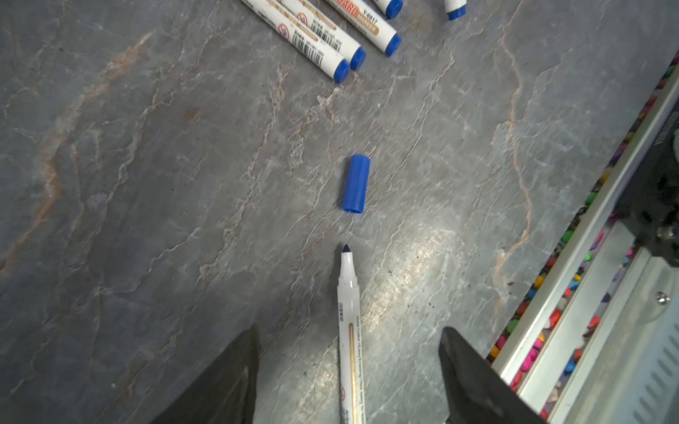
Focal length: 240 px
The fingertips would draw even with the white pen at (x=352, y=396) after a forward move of 1.4 centimetres.
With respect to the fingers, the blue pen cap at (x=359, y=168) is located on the right.
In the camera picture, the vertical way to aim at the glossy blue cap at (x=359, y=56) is up.
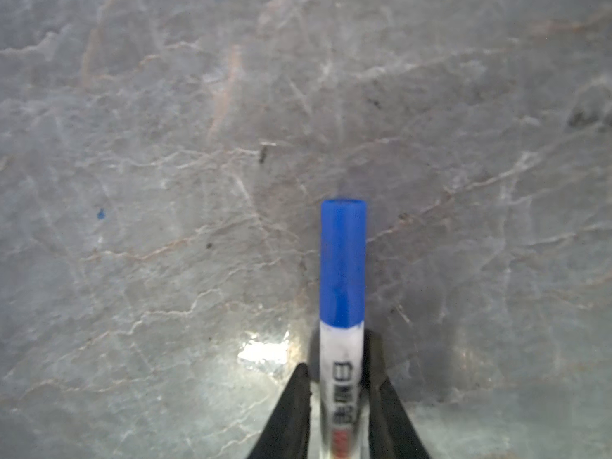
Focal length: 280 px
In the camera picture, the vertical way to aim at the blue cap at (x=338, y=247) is up.
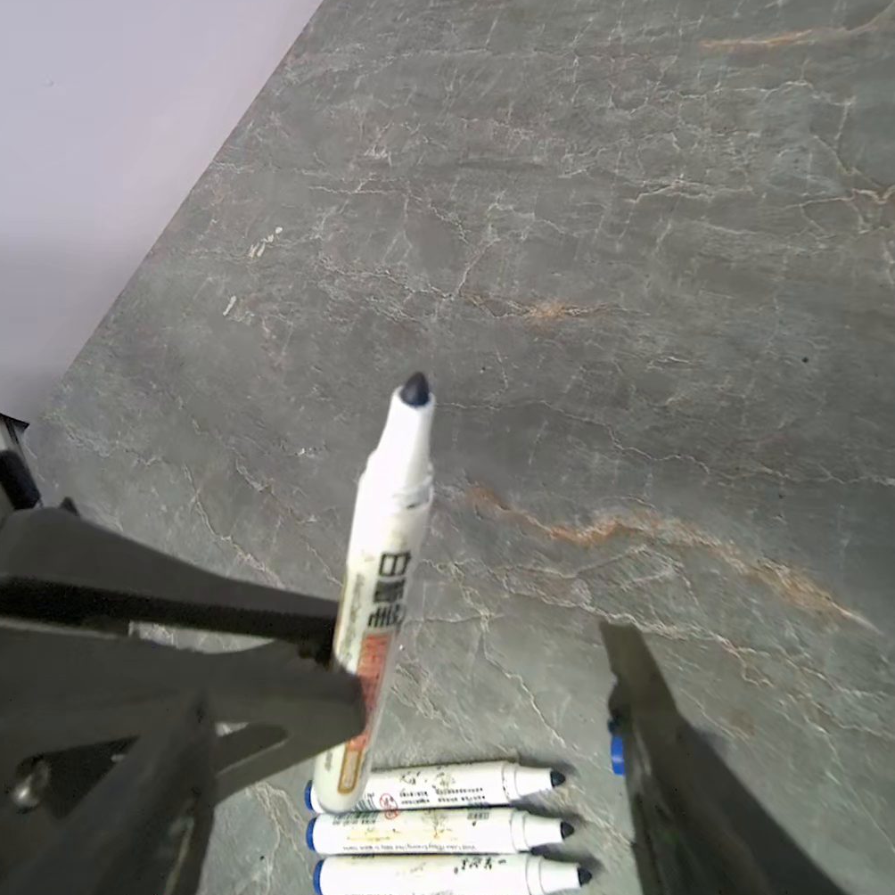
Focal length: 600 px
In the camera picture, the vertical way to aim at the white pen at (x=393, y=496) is up.
